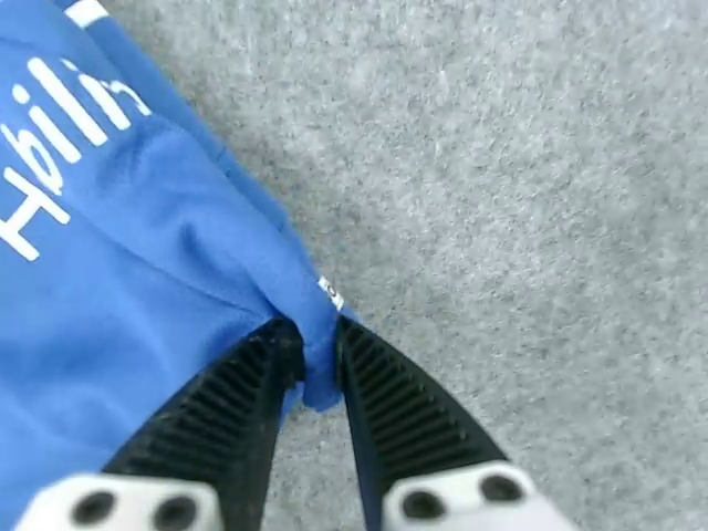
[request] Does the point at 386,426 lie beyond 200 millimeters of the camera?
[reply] No
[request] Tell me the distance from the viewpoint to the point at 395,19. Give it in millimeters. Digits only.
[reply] 140
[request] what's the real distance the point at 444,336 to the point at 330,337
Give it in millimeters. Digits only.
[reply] 58
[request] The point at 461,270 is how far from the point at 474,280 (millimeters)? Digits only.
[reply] 6
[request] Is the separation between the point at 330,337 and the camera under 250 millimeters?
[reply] Yes
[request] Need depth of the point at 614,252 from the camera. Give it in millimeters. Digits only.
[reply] 167
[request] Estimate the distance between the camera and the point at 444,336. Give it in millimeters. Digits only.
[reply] 173
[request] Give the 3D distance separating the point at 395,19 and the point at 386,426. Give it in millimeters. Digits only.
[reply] 109
